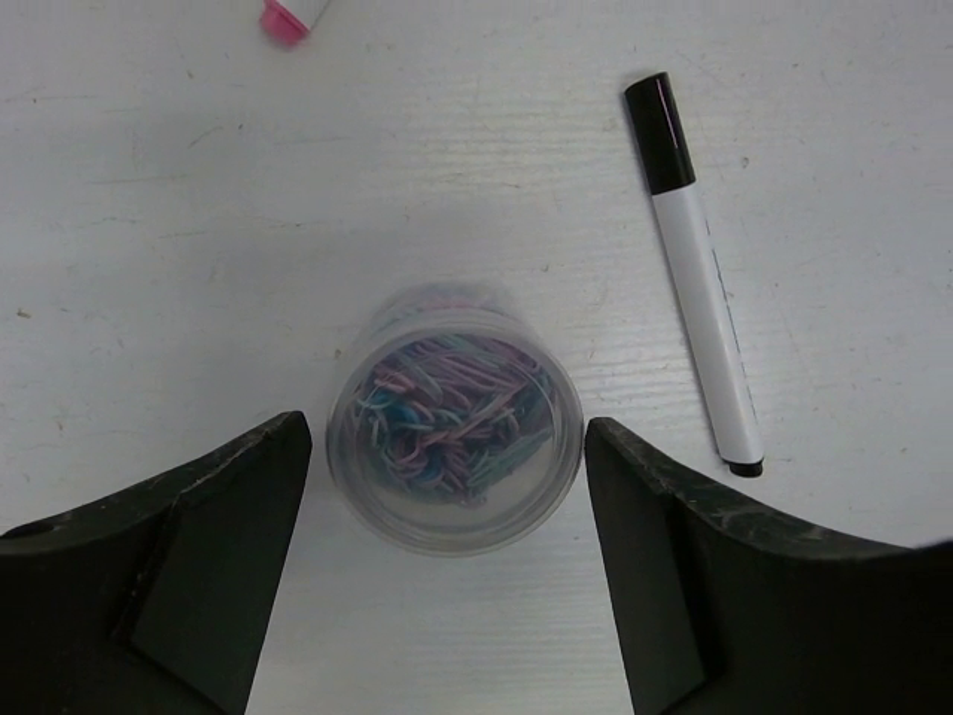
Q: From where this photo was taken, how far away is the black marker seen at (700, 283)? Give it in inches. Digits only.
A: 6.8
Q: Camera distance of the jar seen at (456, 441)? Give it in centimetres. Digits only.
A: 14.7
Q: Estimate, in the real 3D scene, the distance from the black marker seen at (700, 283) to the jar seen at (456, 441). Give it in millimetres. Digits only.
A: 88
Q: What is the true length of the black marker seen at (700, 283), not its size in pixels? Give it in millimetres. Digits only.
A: 123
